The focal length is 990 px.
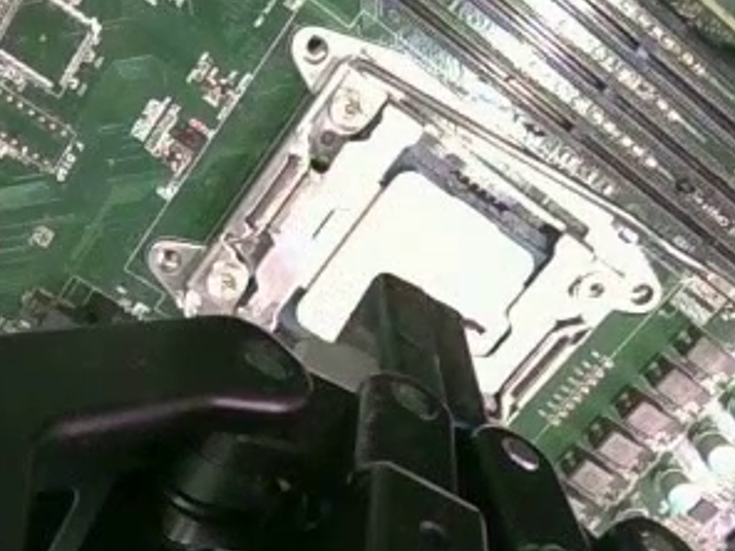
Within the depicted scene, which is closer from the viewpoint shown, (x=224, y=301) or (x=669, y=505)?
(x=224, y=301)

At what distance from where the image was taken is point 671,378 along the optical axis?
0.782 feet

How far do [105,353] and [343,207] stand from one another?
0.12m

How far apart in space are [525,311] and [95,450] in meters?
0.15

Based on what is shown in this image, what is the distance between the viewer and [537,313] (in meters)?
0.23

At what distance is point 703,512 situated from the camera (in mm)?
260

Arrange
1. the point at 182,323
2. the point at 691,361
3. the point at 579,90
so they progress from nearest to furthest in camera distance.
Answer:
the point at 182,323
the point at 579,90
the point at 691,361

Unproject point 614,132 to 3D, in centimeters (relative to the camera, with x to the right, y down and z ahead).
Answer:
(5.3, -3.0, 21.9)

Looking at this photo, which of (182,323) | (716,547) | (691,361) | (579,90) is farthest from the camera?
(716,547)

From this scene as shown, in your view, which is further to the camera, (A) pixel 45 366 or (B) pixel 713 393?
(B) pixel 713 393

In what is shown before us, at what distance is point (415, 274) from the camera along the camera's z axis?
0.724 ft

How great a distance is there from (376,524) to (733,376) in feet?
0.60

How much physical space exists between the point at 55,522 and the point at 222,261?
0.431 feet

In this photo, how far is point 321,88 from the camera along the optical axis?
21.0 centimetres

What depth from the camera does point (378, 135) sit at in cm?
20.9

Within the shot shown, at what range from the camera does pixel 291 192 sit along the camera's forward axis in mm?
215

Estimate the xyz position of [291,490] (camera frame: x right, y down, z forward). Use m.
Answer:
(-0.009, 0.024, 0.110)

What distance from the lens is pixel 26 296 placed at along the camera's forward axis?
22.4cm

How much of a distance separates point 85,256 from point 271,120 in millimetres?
52

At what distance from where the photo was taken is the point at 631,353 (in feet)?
0.79

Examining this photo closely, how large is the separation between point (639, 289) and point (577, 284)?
0.063 feet

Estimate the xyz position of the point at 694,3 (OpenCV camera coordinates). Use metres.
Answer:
(0.067, -0.055, 0.211)

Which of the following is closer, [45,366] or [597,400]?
[45,366]
